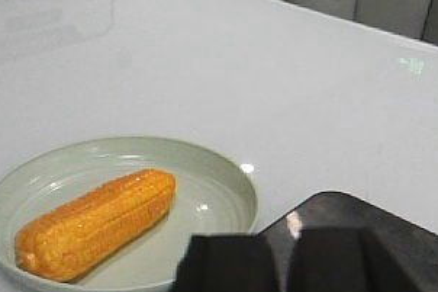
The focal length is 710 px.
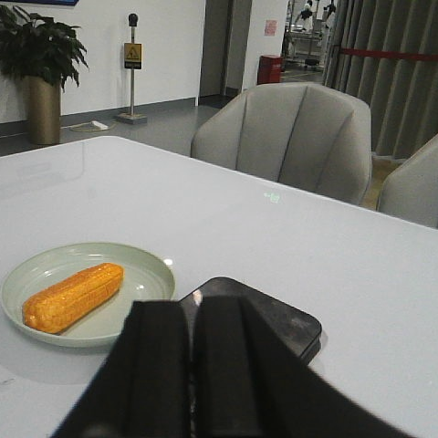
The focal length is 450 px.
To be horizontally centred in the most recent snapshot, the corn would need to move right.
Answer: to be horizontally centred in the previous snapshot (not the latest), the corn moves right.
